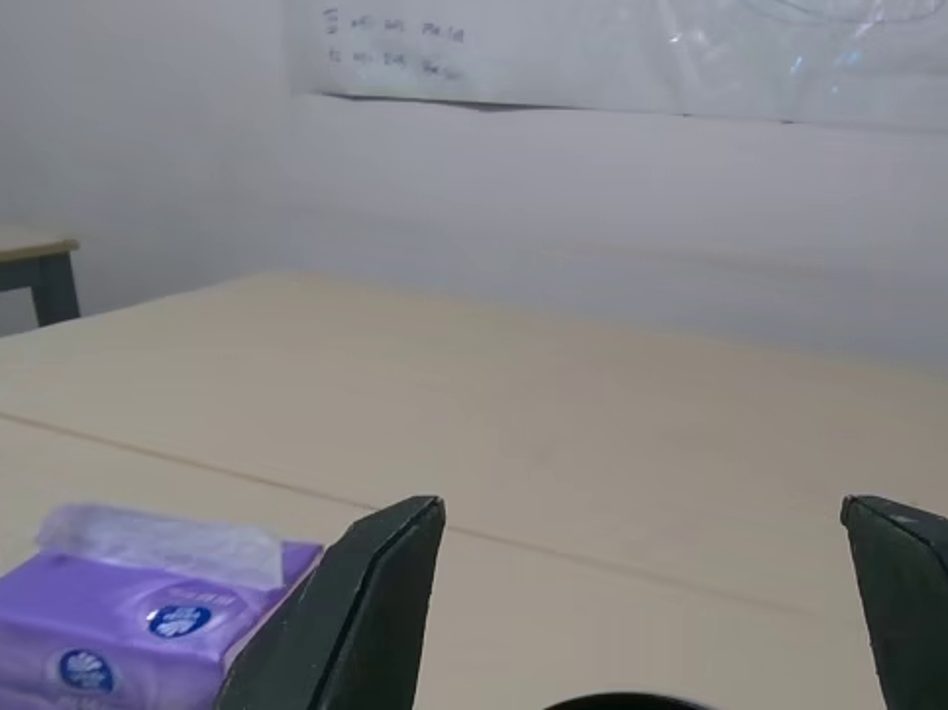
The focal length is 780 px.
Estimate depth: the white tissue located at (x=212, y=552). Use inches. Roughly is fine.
13 in
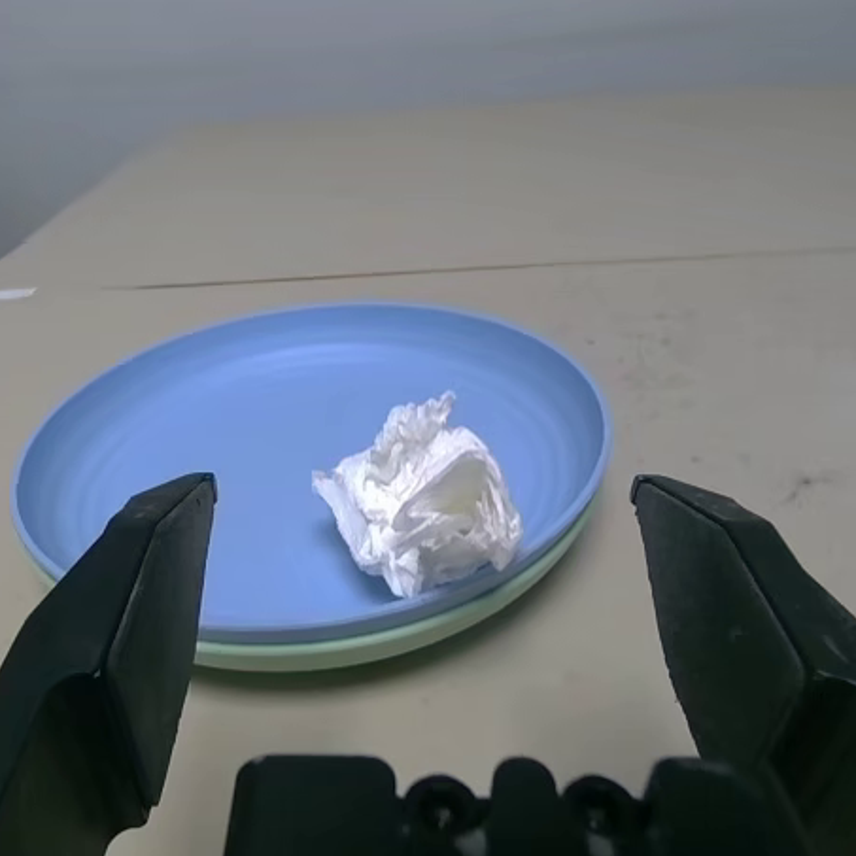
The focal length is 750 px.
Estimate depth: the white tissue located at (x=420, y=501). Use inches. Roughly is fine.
7 in
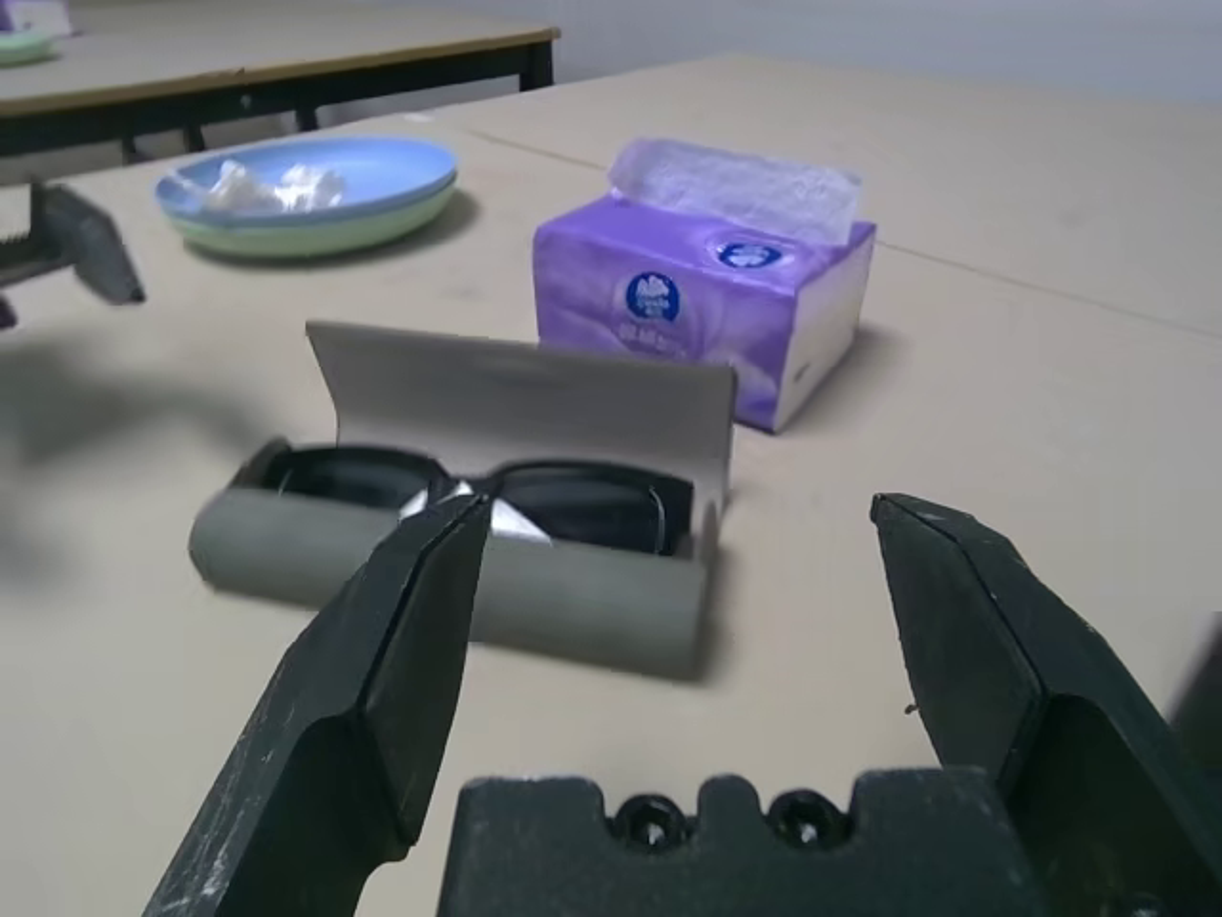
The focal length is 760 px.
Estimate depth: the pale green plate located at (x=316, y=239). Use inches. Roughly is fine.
17 in
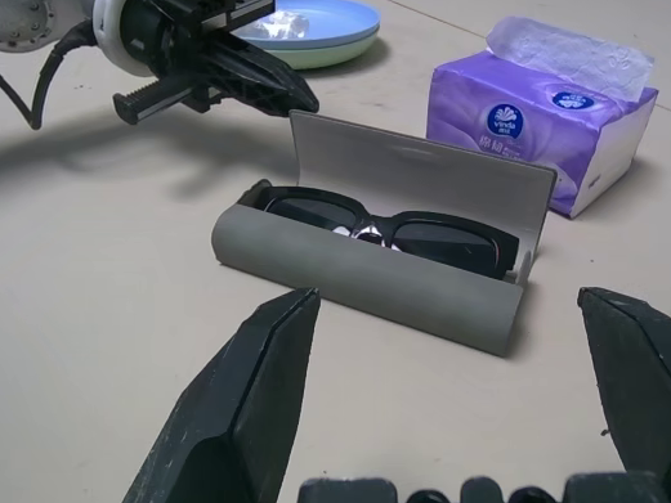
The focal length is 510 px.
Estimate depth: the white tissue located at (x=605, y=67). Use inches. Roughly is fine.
12 in
